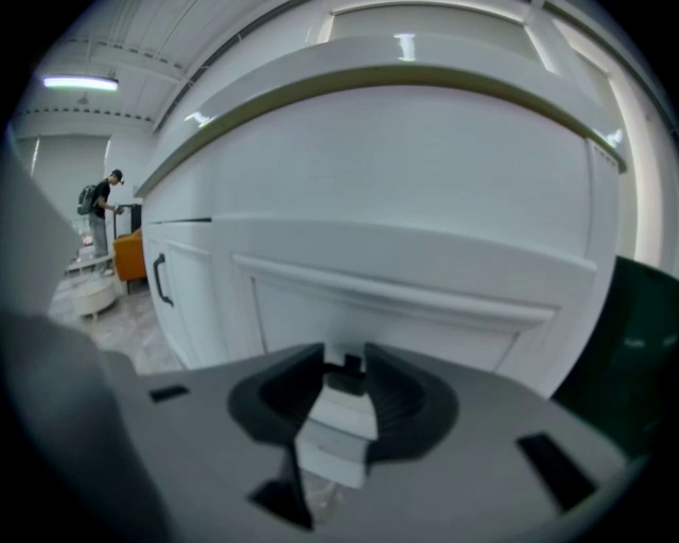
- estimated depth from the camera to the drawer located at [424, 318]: 9 centimeters.
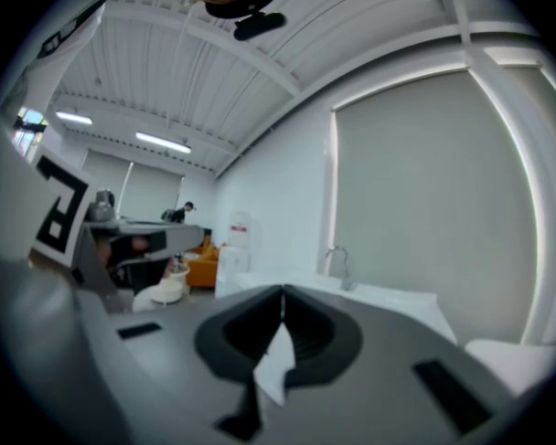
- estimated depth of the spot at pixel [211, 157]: 326 centimeters.
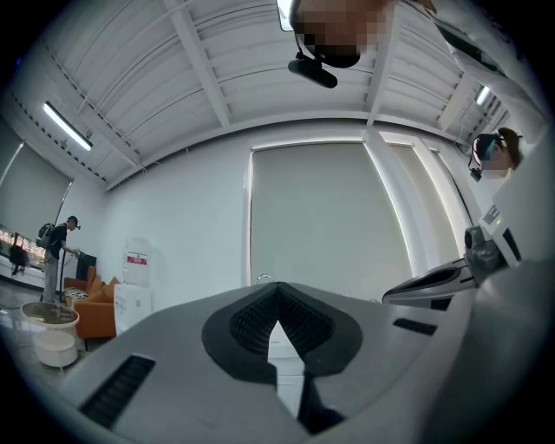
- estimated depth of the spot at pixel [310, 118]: 134 centimeters.
